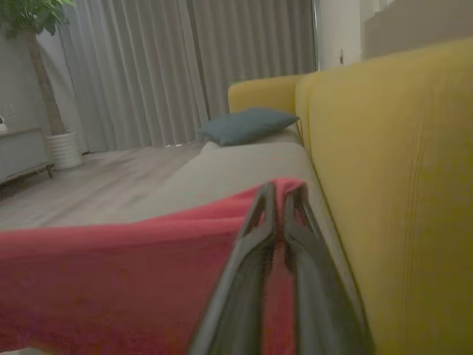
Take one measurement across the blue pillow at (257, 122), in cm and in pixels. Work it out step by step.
Physical span: about 47.9 cm
Edges: (207, 137), (289, 114)
Span in the image = sqrt((289 - 207)^2 + (137 - 114)^2) = 85 px
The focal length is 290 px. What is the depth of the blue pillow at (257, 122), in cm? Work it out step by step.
Distance = focal length * physical span / span in the image = 290 * 47.9 / 85 = 163.4 cm
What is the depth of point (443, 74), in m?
0.300
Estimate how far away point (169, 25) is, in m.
3.317
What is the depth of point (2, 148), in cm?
218.3
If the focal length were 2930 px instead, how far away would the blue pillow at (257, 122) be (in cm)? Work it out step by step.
Distance = focal length * physical span / span in the image = 2930 * 47.9 / 85 = 1651.1 cm
